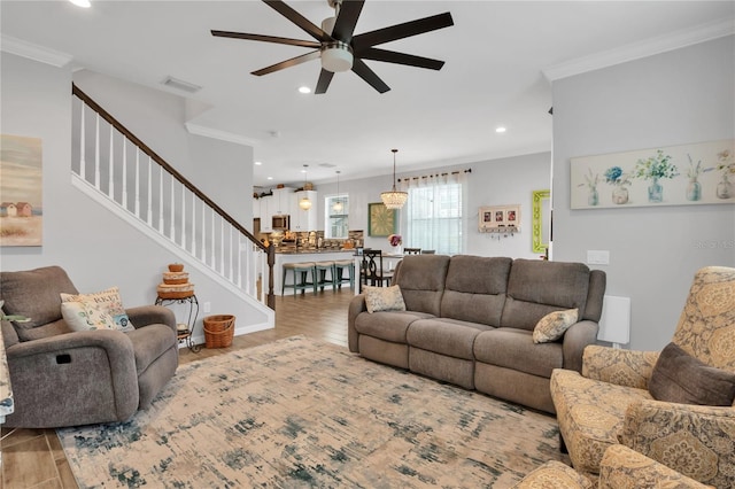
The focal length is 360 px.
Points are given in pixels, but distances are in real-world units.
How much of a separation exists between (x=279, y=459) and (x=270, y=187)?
1039 cm

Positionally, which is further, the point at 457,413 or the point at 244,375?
the point at 244,375

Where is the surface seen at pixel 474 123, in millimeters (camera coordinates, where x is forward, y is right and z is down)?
(4996, 1481, -1671)

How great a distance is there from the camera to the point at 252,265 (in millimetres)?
5082

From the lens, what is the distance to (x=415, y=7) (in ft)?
8.20

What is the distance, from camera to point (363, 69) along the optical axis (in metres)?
2.55

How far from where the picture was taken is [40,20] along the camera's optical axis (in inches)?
106

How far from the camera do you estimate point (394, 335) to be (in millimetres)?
3340

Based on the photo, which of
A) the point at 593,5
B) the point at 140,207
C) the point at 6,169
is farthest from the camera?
the point at 140,207

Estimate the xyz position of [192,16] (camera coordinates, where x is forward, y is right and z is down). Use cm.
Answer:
(261, -126, -164)

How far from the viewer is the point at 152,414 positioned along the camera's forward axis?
249cm

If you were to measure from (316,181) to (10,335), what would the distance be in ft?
28.0

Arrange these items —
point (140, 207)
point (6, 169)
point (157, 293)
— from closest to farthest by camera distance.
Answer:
point (6, 169) < point (157, 293) < point (140, 207)

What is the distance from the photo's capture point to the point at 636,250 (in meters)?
3.06

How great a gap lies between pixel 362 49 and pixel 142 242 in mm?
2999

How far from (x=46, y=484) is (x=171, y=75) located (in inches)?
132

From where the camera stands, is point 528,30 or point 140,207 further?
point 140,207

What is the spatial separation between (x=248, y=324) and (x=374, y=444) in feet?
9.93

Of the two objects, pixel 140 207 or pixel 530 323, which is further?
pixel 140 207

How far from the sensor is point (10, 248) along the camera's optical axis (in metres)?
3.05

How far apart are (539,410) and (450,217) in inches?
209

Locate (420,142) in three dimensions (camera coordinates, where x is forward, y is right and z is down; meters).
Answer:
(6.05, 0.89, -1.70)

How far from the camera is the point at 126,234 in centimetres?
367
